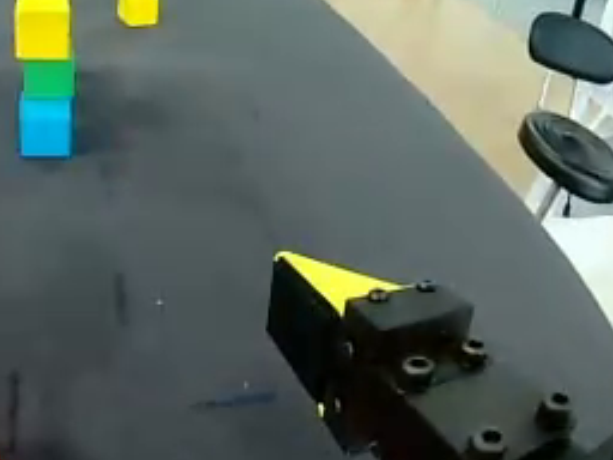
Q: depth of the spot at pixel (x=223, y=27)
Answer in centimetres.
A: The spot at pixel (x=223, y=27) sits about 47.5 cm away.
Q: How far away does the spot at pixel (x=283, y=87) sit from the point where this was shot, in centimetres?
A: 40.9 cm.
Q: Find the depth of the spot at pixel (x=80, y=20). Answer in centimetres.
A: Roughly 41.1 cm from the viewpoint.
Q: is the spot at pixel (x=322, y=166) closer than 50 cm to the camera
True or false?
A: true
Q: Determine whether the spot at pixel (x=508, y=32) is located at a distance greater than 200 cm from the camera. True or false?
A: true
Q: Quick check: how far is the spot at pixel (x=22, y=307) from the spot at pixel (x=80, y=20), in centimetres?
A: roughly 33.1 cm
